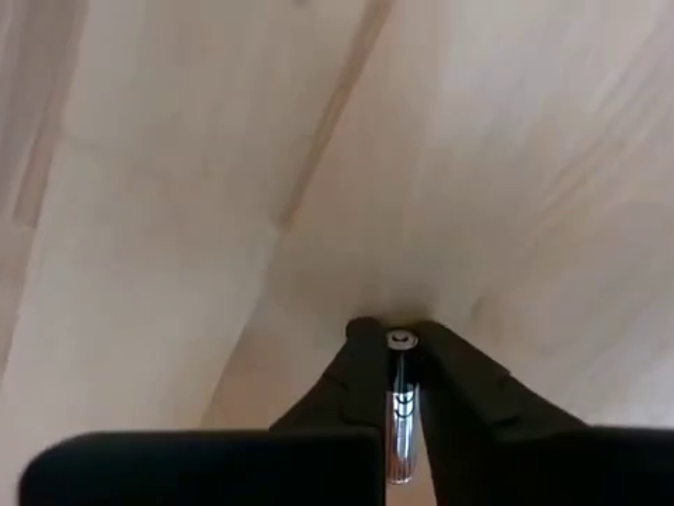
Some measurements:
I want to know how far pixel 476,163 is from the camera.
8.3 centimeters

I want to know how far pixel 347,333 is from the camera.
9.5 centimeters

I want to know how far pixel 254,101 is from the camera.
7.8 centimeters

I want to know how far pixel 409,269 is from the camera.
9.1 centimeters

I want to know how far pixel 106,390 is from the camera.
10.2 centimeters

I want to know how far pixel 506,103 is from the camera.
7.9 centimeters

